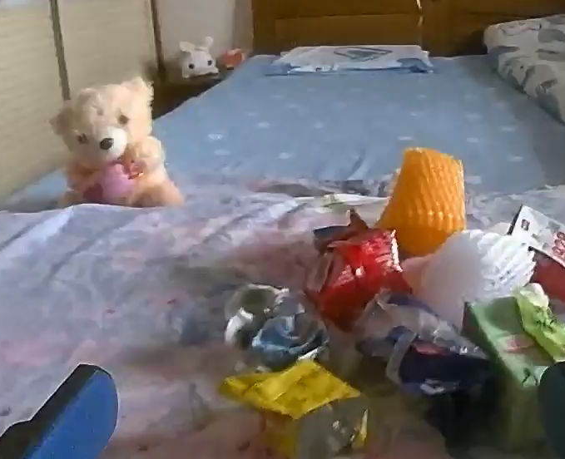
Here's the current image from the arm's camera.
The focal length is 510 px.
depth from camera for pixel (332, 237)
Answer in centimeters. Approx. 43.6 cm
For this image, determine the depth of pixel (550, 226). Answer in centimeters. Approx. 35.6 cm
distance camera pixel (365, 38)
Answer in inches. Approx. 89.0 in
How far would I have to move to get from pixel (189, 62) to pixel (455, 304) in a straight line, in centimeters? Approx. 222.1 cm
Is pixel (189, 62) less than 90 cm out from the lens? No
